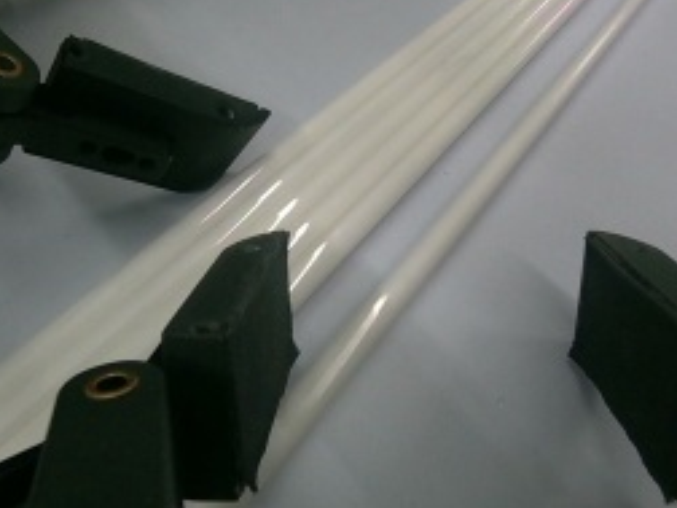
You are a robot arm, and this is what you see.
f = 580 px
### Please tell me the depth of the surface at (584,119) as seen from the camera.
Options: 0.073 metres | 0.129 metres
0.129 metres

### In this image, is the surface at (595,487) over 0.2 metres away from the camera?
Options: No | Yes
No

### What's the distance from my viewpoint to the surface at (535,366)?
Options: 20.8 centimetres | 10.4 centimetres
10.4 centimetres

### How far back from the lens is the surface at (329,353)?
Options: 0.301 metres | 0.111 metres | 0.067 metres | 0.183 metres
0.111 metres

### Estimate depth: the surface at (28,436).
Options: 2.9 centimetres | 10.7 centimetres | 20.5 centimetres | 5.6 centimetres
10.7 centimetres

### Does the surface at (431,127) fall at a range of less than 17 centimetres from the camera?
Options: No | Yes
Yes

